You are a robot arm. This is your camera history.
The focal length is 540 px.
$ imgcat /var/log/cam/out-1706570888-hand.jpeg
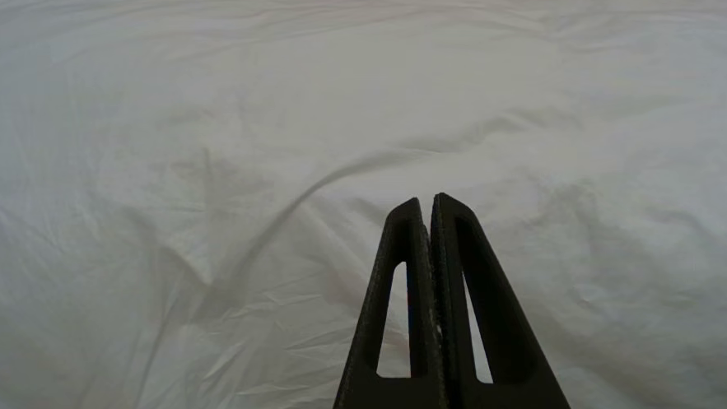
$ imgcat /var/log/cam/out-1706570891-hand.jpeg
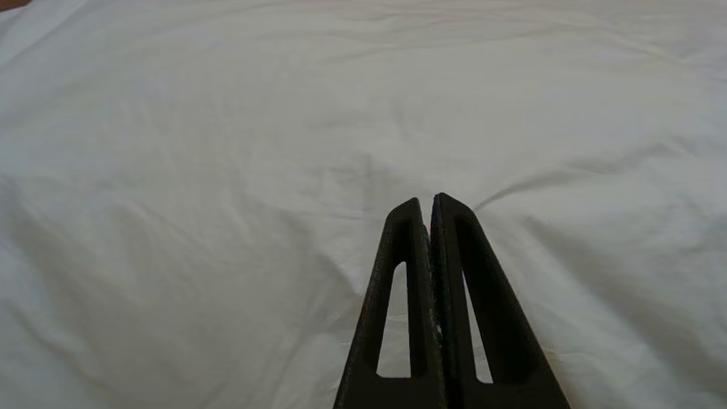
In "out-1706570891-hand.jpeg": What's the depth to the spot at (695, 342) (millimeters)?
432 millimetres.
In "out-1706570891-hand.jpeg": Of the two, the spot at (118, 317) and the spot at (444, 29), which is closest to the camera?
The spot at (118, 317).
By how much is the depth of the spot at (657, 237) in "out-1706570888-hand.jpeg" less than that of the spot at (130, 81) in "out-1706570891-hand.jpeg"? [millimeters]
64 millimetres.
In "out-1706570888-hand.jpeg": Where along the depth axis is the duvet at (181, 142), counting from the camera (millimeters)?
453 millimetres.
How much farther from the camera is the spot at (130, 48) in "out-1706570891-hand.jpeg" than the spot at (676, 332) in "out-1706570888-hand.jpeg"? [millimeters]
78 millimetres.
